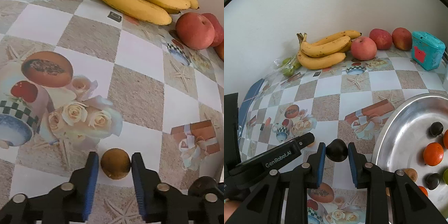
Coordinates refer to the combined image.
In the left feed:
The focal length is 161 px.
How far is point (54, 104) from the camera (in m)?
0.135
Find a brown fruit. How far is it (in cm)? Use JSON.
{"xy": [115, 163], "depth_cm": 11.6}
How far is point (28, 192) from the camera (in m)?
0.103
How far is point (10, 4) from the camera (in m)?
0.145
